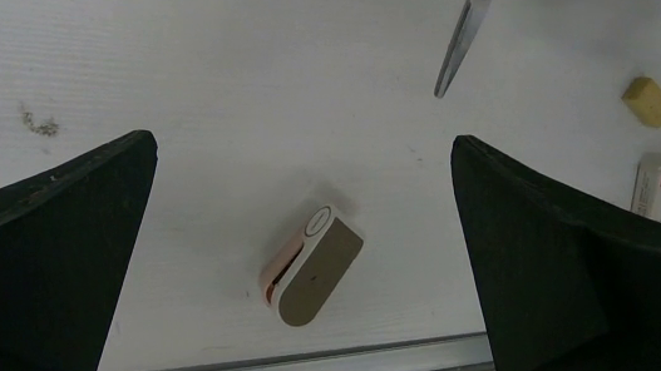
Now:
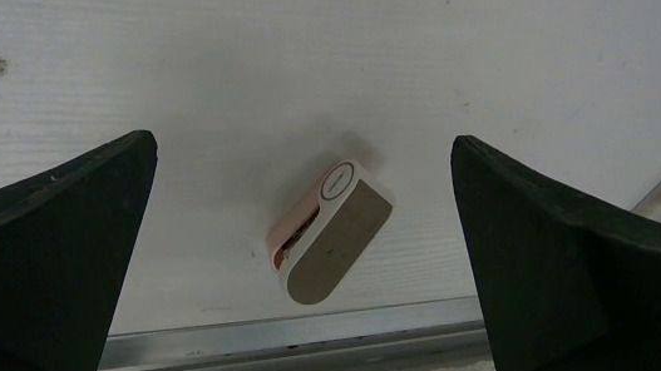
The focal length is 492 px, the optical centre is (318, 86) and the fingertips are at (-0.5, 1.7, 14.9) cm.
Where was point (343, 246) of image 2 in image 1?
[324, 273]
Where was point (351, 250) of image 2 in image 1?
[331, 277]
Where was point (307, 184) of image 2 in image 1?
[293, 230]
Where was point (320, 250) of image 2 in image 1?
[305, 276]
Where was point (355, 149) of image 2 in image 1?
[331, 197]
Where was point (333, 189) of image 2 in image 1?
[314, 227]
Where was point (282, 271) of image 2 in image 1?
[274, 298]
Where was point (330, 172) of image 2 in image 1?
[312, 216]
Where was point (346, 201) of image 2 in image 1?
[326, 234]
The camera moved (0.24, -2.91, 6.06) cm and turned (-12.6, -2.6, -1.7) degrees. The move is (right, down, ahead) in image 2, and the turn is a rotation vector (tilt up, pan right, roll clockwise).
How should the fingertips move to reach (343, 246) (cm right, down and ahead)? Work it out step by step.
Match in image 1: (324, 273)
Lens distortion: small
Without the rotation = (324, 273) rotated by (12.6, 2.6, 1.7) degrees = (342, 158)
Parallax in y = 158 - 246 = -88 px
Pixels from centre = 158 - 86 = 72 px
Depth = (focal length · move down - pixels from centre · move ahead) / parallax = (492 · (-2.91) - 72 · 6.06) / (-88) = (-1431.72 - 436.32) / (-88) = -1868.04 / (-88) = 21.2 cm
Right of the camera = (x - centre x) · depth / focal length = (343 - 318) · 21.2 / 492 = 1.1 cm
Down from the camera = (y - centre y) · depth / focal length = (246 - 86) · 21.2 / 492 = 6.9 cm
Offset = (right, down, depth) - fingertips = (1.1, 6.9, 21.2) - (-0.5, 1.7, 14.9) = (1.6, 5.2, 6.3) cm
Is that point where the fingertips would close? no
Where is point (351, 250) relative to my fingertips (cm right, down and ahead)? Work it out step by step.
Match in image 1: (331, 277)
Lens distortion: small
Without the rotation = (331, 277) rotated by (12.6, 2.6, 1.7) degrees = (348, 161)
Parallax in y = 161 - 250 = -89 px
Pixels from centre = 161 - 86 = 75 px
Depth = (focal length · move down - pixels from centre · move ahead) / parallax = (492 · (-2.91) - 75 · 6.06) / (-89) = (-1431.72 - 454.5) / (-89) = -1886.22 / (-89) = 21.2 cm
Right of the camera = (x - centre x) · depth / focal length = (351 - 318) · 21.2 / 492 = 1.4 cm
Down from the camera = (y - centre y) · depth / focal length = (250 - 86) · 21.2 / 492 = 7.1 cm
Offset = (right, down, depth) - fingertips = (1.4, 7.1, 21.2) - (-0.5, 1.7, 14.9) = (1.9, 5.4, 6.3) cm
Is that point where the fingertips would close? no
